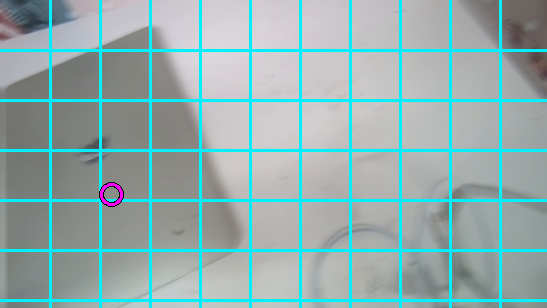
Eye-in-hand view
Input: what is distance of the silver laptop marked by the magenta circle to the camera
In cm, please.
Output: 25.9cm
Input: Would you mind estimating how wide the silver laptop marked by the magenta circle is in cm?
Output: 21.9cm
